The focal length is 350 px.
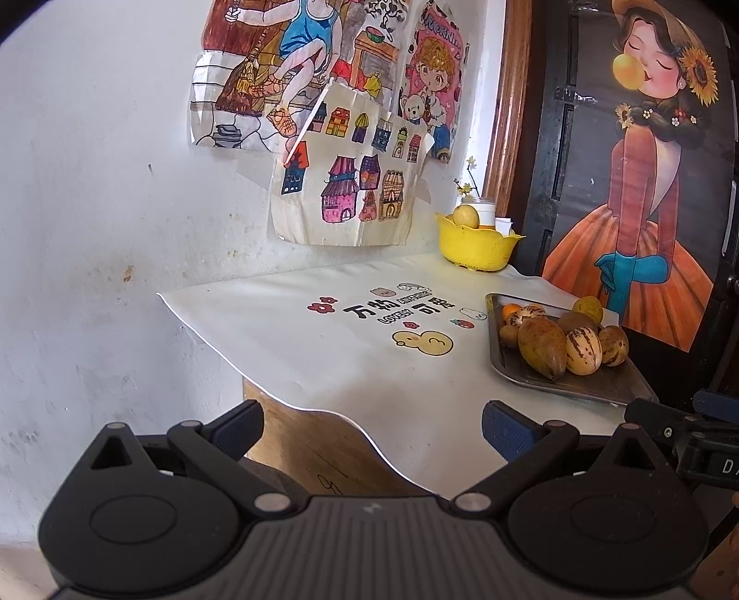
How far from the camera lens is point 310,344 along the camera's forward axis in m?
0.313

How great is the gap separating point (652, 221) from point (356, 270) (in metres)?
0.896

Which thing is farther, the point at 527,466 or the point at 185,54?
the point at 185,54

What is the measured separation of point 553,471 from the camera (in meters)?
0.072

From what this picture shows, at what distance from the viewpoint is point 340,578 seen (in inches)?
1.62

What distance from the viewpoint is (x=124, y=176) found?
0.884 feet

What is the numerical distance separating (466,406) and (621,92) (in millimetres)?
1105

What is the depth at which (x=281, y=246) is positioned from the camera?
1.588 feet

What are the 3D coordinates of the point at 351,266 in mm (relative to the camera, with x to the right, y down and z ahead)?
(-36, -94, 594)

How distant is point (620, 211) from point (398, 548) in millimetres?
1102

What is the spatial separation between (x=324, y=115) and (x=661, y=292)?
1026 mm

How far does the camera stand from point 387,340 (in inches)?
13.73

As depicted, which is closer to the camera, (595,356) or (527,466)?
(527,466)

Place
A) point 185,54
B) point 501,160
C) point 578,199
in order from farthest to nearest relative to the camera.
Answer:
point 578,199, point 501,160, point 185,54

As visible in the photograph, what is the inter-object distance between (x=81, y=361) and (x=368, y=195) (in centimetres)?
50.9

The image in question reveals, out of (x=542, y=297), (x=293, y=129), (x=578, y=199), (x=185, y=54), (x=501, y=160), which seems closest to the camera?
(x=185, y=54)

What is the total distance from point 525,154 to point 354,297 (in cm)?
77.7

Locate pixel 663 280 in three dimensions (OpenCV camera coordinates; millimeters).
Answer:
(882, -121, 753)

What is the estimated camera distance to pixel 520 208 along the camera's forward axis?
93.7 centimetres

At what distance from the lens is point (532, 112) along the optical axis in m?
0.791

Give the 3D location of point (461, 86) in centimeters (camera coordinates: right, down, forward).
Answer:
(22.1, -57.6, 68.3)

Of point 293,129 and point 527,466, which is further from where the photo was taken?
point 293,129

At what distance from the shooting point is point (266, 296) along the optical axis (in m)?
0.402
